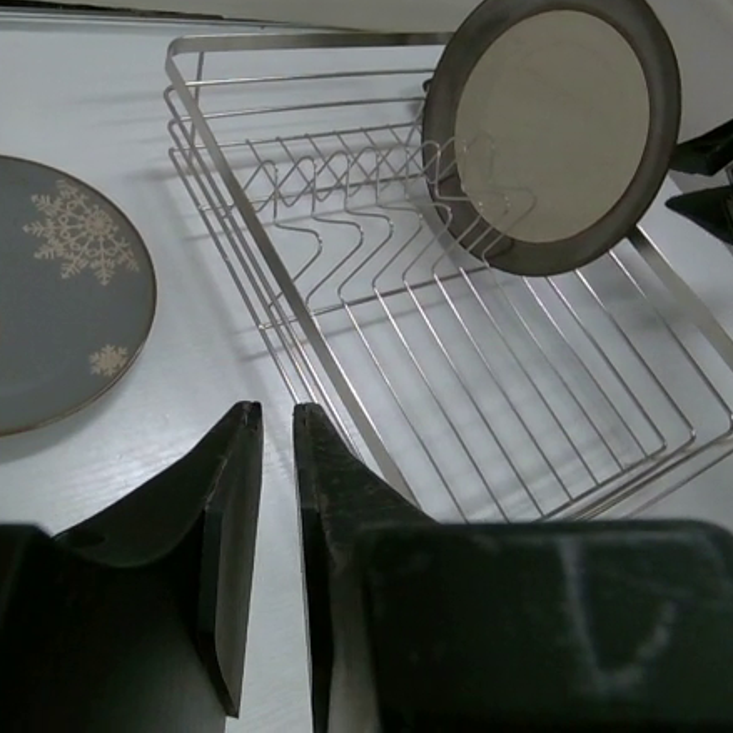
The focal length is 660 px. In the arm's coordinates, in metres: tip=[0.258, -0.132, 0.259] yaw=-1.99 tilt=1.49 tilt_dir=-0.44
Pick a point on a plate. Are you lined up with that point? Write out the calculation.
Plate: at (565, 116)
Going straight down, the gripper lands at: (148, 623)
Offset right in the image ~ 0.242 m
Offset up in the image ~ 0.332 m
Image right, in the arm's axes = (cos(yaw), sin(yaw)) = (cos(-1.99), sin(-1.99)) = (-0.407, -0.913)
Image up, in the arm's axes = (-sin(yaw), cos(yaw)) = (0.913, -0.407)
Move = offset right * image right + offset up * image up = 0.242 * (-0.407, -0.913) + 0.332 * (0.913, -0.407) = (0.205, -0.356) m
New position = tip + move = (0.258, -0.132) + (0.205, -0.356) = (0.463, -0.488) m
Length of the move = sqrt(0.205**2 + (-0.356)**2) = 0.411 m
Lined up (within 0.02 m)? 0.411 >= 0.02, so no
